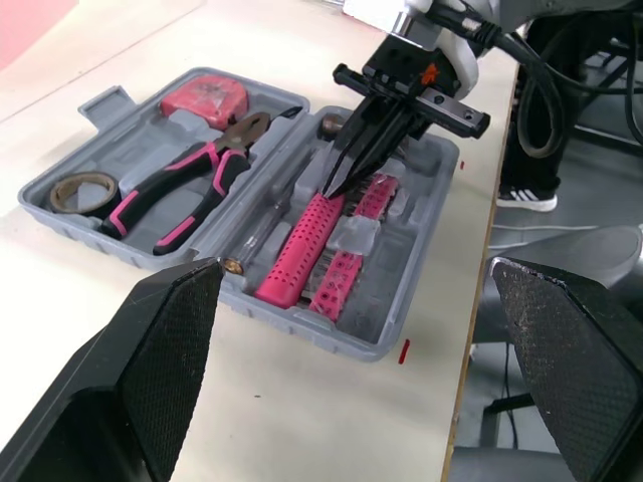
camera range to the open tool case at pixel (332, 336)	0.20 metres
which nearer the pliers at pixel (207, 203) vs the spot at (498, 104)	The pliers at pixel (207, 203)
camera depth of the spot at (441, 51)	0.23 metres
the spot at (607, 298) range from camera	0.07 metres
depth at the spot at (179, 285)	0.07 metres
range to the spot at (579, 455)	0.07 metres
the spot at (591, 409) depth from viewpoint	0.06 metres
